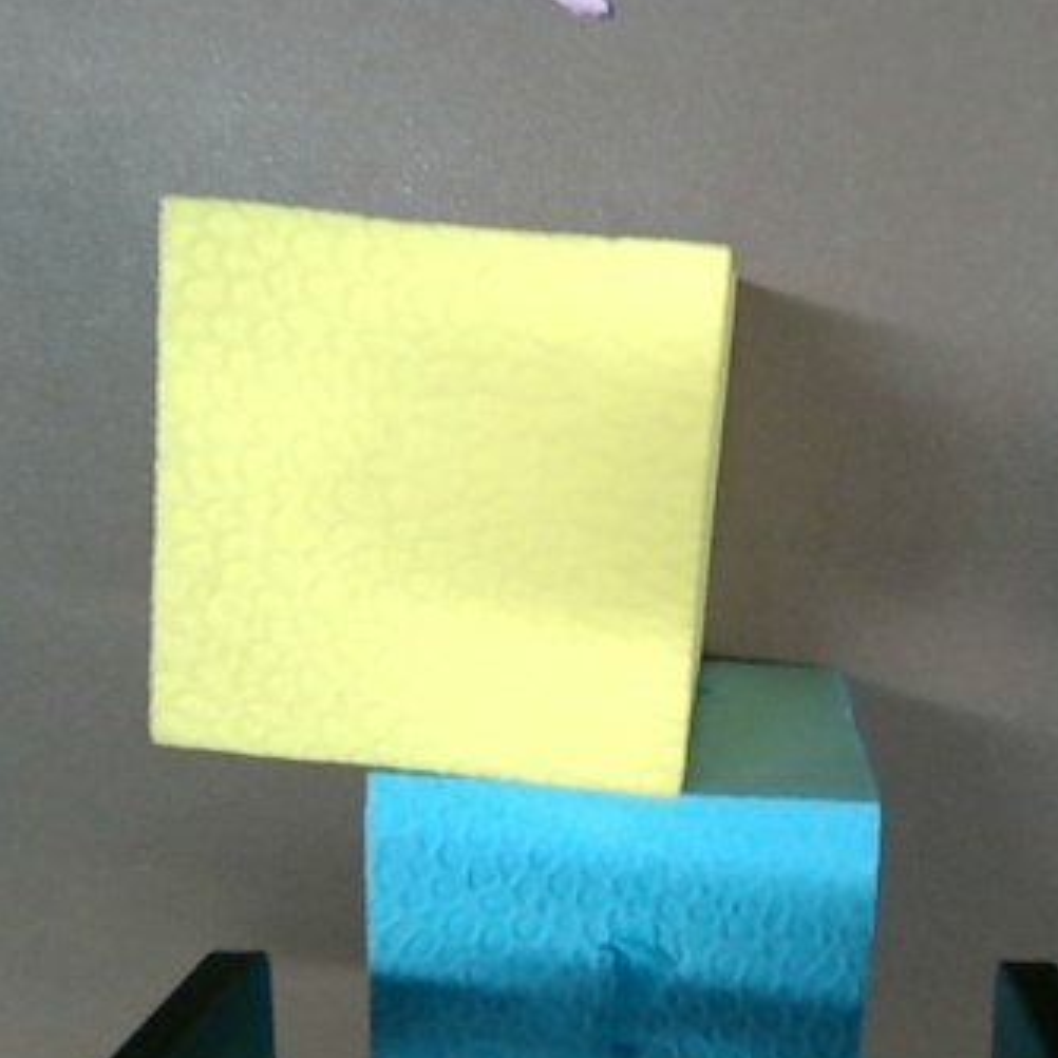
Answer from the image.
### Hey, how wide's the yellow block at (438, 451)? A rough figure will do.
2 inches

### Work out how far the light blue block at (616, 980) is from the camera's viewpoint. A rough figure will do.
6 inches

